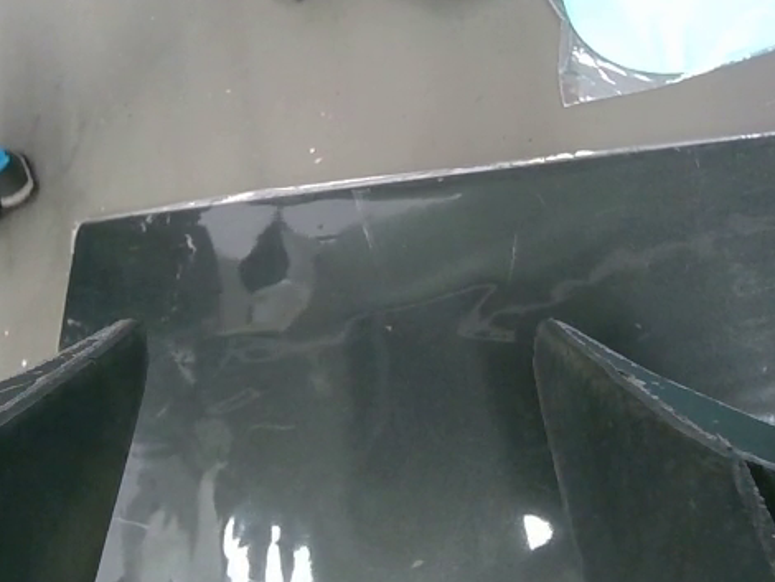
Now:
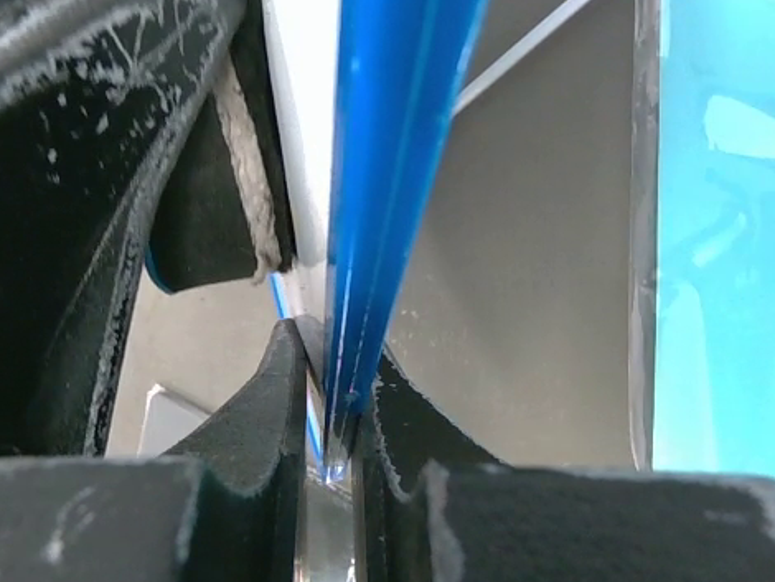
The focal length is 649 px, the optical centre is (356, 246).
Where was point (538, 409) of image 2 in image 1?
[465, 27]
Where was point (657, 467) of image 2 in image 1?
[568, 12]
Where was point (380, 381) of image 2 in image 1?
on the gripper
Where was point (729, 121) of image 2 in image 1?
out of view
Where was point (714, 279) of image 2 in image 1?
out of view
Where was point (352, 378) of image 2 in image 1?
on the gripper
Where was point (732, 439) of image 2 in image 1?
out of view
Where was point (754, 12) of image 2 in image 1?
out of view
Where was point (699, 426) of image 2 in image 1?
out of view
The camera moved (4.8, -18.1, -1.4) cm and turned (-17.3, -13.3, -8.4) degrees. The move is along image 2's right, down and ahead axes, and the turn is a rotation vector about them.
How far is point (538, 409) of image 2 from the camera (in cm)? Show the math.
Same point in image 1: (465, 27)
Lens distortion: small
With the camera's turn undone = (465, 27) rotated by (17.3, 13.3, 8.4) degrees = (722, -219)
Parallax in y = -219 - 409 = -628 px
Pixels from centre = -219 - 246 = -465 px
Depth = (focal length · move down - pixels from centre · move ahead) / parallax = (649 · (-18.1) - (-465) · (-1.4)) / (-628) = (-11746.9 - 651) / (-628) = -12397.9 / (-628) = 19.7 cm
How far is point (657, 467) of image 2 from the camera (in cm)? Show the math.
Same point in image 1: (568, 12)
Lens distortion: small
With the camera's turn undone = (568, 12) rotated by (17.3, 13.3, 8.4) degrees = (876, -238)
Parallax in y = -238 - 467 = -705 px
Pixels from centre = -238 - 246 = -484 px
Depth = (focal length · move down - pixels from centre · move ahead) / parallax = (649 · (-18.1) - (-484) · (-1.4)) / (-705) = (-11746.9 - 677.6) / (-705) = -12424.5 / (-705) = 17.6 cm
